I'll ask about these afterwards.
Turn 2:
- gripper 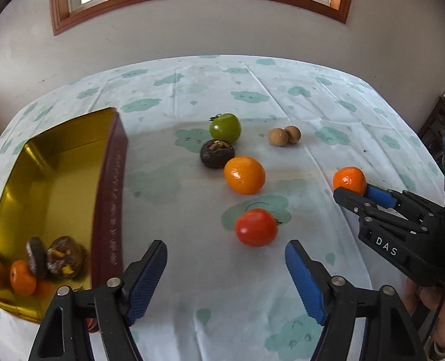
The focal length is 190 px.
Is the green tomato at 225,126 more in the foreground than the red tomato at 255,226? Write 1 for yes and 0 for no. 0
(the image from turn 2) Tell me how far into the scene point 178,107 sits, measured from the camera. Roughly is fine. about 0.27 m
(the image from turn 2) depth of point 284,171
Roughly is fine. about 0.21 m
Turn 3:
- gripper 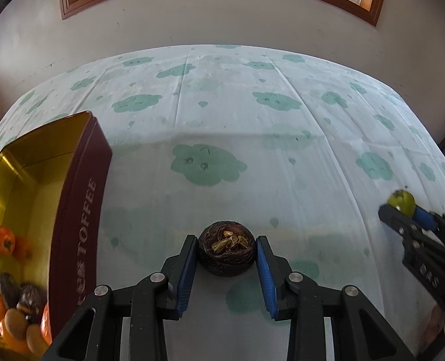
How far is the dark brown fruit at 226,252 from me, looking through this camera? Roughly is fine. about 0.10 m
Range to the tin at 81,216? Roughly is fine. about 0.10 m
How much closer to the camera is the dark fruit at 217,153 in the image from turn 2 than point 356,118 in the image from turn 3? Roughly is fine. 0.04 m
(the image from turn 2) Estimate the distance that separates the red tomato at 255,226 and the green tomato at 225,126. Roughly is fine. about 0.12 m
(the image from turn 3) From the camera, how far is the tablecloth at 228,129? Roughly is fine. about 0.19 m
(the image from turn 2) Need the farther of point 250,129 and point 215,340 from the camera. point 250,129
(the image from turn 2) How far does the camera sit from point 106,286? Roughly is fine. about 0.06 m
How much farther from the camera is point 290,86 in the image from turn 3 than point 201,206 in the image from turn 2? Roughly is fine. 0.09 m
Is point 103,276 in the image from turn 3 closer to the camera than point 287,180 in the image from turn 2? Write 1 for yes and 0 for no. 1
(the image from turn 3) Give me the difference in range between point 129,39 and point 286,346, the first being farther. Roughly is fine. about 0.54 m
